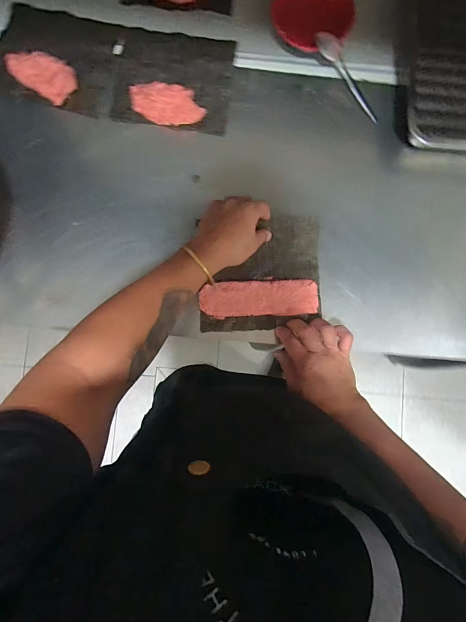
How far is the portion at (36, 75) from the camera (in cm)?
53.6
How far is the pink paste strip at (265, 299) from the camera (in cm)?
52.1
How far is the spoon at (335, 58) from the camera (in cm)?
54.1
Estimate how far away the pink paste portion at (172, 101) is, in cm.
52.9
